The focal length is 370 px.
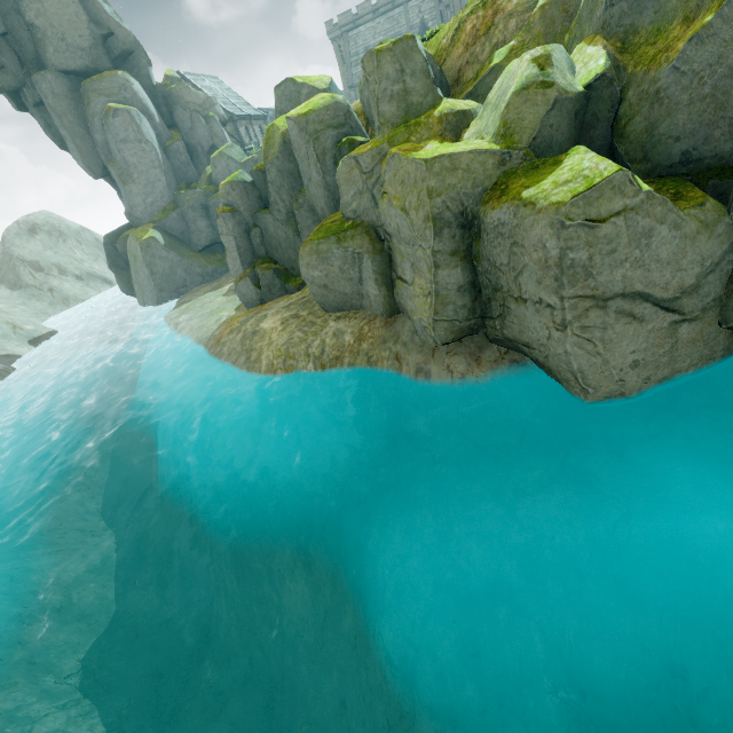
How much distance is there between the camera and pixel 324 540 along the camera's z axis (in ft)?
36.3

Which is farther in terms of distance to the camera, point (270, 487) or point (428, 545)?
point (270, 487)

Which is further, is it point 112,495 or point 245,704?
point 112,495

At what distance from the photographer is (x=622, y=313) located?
6430 millimetres

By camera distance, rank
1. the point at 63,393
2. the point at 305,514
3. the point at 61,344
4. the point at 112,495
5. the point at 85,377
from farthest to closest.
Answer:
1. the point at 61,344
2. the point at 85,377
3. the point at 63,393
4. the point at 112,495
5. the point at 305,514

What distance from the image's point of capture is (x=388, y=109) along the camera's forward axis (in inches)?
378

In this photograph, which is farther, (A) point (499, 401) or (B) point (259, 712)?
(B) point (259, 712)

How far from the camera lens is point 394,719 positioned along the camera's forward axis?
8.18 meters

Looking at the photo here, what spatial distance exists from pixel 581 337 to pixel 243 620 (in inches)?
549

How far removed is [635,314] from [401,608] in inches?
290

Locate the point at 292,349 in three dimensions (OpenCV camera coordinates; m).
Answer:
(-2.58, -0.58, 12.78)

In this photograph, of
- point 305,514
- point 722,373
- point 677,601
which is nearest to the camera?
point 677,601

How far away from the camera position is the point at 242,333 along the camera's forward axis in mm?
15398

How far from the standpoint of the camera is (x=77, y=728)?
37.4ft

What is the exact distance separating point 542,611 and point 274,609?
9.40 m

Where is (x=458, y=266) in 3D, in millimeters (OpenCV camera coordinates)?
(2060, -2239, 8188)

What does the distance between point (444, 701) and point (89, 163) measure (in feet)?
140

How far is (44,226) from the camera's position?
56.2 meters

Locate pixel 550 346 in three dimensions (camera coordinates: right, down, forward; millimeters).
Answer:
(3707, -404, 7391)

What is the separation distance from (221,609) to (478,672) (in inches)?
412

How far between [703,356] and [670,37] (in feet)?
20.1

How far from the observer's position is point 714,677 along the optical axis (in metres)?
5.83

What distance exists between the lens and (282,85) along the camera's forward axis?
17047 mm
